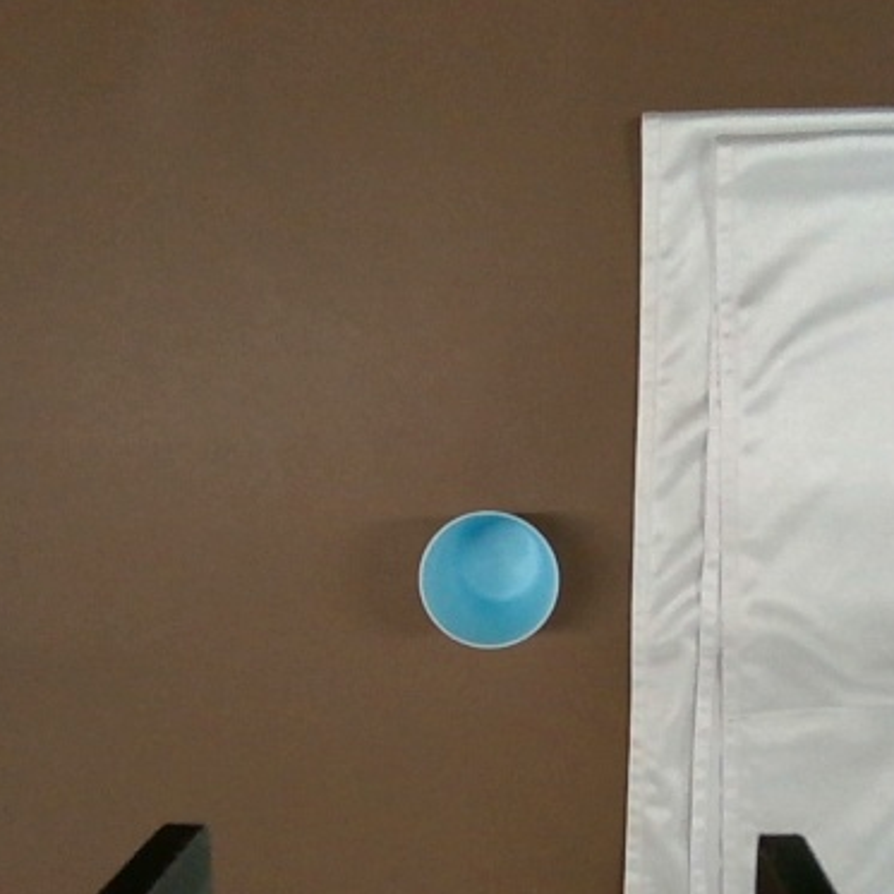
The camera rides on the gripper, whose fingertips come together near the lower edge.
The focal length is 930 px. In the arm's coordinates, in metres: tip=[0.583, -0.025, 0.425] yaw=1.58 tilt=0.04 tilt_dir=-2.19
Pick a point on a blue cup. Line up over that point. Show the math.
Blue cup: at (485, 569)
Spot straight below the gripper: (547, 591)
Error right in the image ≈ -0.040 m
Error up in the image ≈ 0.008 m
Image right, in the arm's axes = (cos(yaw), sin(yaw)) = (cos(1.58), sin(1.58)) = (-0.009, 1.000)
Image up, in the arm's axes = (-sin(yaw), cos(yaw)) = (-1.000, -0.009)
Move = error right * image right + error up * image up = -0.040 * (-0.009, 1.000) + 0.008 * (-1.000, -0.009) = (-0.008, -0.040) m
New position = tip + move = (0.583, -0.025) + (-0.008, -0.040) = (0.575, -0.065) m
Distance to move = sqrt((-0.008)^2 + (-0.040)^2) = 0.041 m
Lined up before moving (within 0.02 m)? 0.041 >= 0.02, so no
